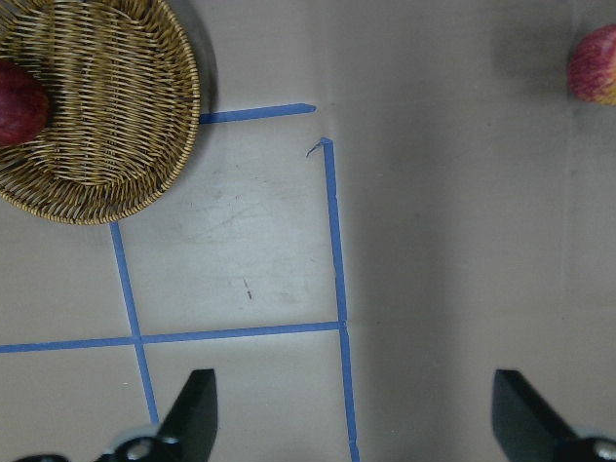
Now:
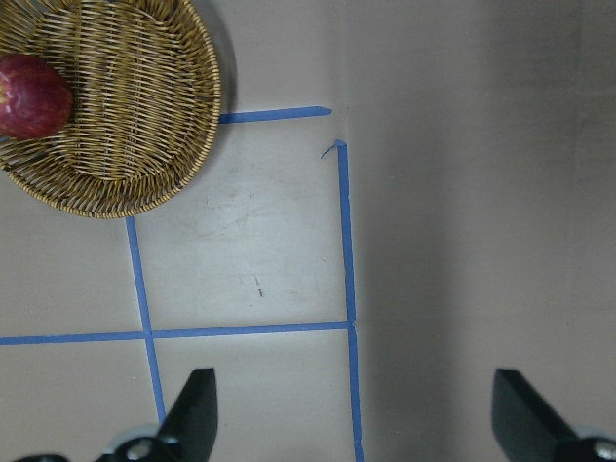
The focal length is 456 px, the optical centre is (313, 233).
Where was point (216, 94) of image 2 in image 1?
[195, 94]
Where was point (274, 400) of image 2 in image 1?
[267, 402]
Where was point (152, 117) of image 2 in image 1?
[132, 119]
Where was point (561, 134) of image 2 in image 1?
[554, 125]
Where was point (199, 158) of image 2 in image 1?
[180, 161]
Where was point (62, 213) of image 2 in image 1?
[44, 221]
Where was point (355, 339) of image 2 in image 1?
[347, 340]
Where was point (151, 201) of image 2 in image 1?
[133, 205]
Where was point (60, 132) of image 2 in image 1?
[39, 136]
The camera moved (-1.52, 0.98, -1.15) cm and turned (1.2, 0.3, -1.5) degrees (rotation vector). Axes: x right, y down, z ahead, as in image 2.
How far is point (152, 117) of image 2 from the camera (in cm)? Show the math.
Same point in image 1: (132, 119)
Lens distortion: small
Corrected for the turn = (132, 119) rotated by (-1.2, -0.3, 1.5) degrees = (133, 124)
Disparity in x = 133 − 152 = -19 px
Pixels from centre = 133 − 313 = -180 px
Depth = (focal length × move right − pixels from centre × move ahead) / disparity = (456 × (-1.52) − (-180) × (-1.15)) / (-19) = (-693.12 − 207) / (-19) = -900.12 / (-19) = 47.4 cm
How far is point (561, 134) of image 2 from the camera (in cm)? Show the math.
Same point in image 1: (554, 125)
Lens distortion: small
Corrected for the turn = (554, 125) rotated by (-1.2, -0.3, 1.5) degrees = (552, 142)
Disparity in x = 552 − 561 = -9 px, too small to triangulate
Estimated depth ≈ 45.8 cm
